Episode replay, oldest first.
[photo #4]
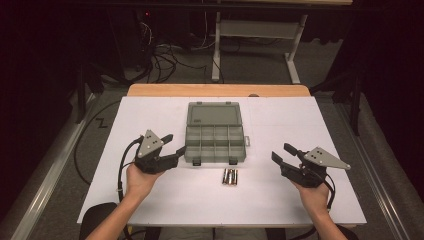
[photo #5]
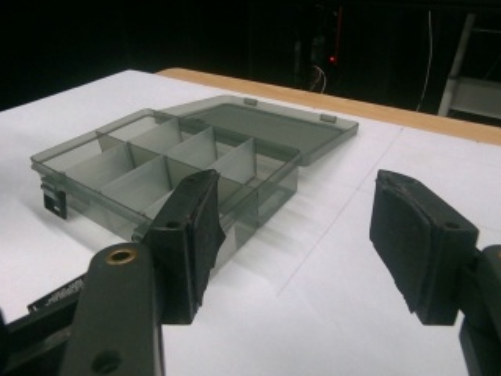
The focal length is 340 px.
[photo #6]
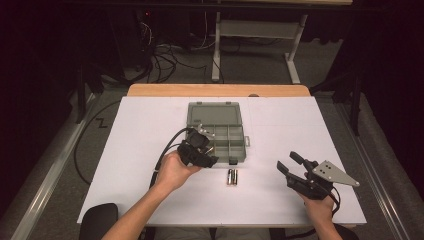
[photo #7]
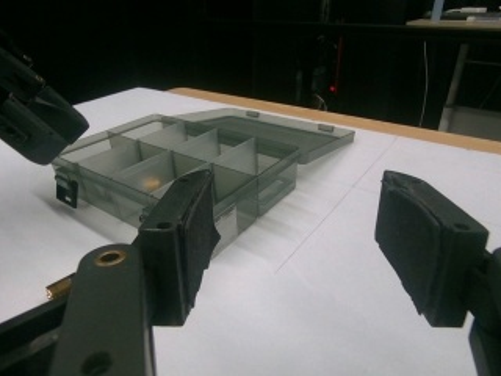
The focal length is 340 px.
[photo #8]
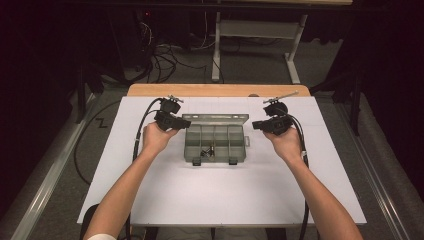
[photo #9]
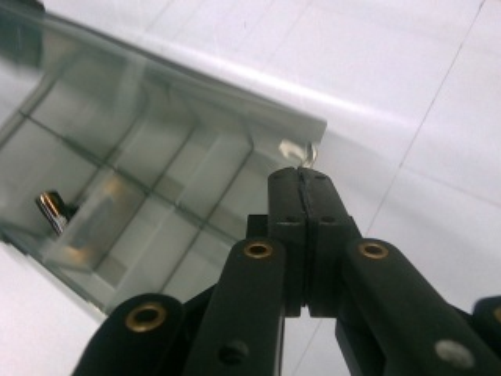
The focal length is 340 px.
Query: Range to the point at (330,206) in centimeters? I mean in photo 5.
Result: 29 centimeters
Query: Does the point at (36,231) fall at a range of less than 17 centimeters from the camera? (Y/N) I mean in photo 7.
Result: N
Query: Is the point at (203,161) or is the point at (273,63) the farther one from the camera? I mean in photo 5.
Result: The point at (273,63)
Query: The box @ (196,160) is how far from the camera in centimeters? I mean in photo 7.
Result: 29 centimeters
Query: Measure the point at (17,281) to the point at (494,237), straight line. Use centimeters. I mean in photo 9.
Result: 30 centimeters
